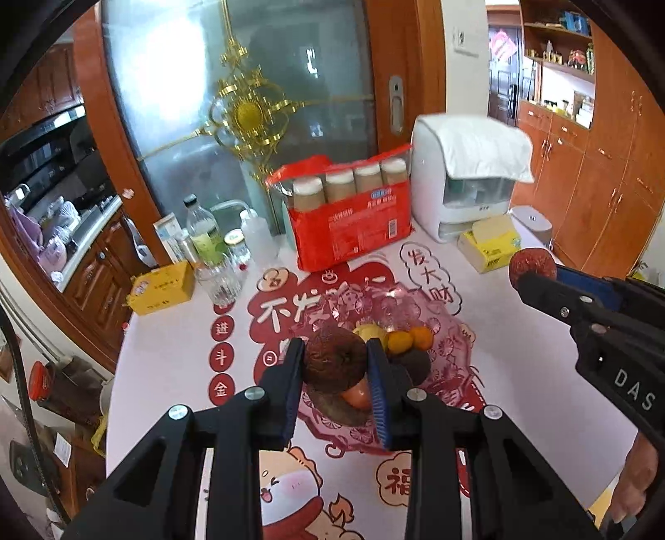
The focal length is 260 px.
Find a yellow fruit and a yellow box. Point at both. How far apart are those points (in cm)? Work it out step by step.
Yellow fruit: pixel (368, 330), depth ≈ 36.5 cm
Yellow box: pixel (162, 286), depth ≈ 52.1 cm
Difference across the image ≈ 46.4 cm
Depth difference = 52.1 - 36.5 = 15.6 cm
Straight-line distance = √(difference across the image² + depth difference²) = √(46.4² + 15.6²) = 49.0 cm
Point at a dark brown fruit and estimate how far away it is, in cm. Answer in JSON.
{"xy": [334, 364], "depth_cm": 10.1}
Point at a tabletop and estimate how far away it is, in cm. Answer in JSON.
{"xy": [166, 352], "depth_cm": 44.9}
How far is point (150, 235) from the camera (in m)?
0.568
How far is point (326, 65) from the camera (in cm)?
41.8
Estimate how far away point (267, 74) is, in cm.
40.9
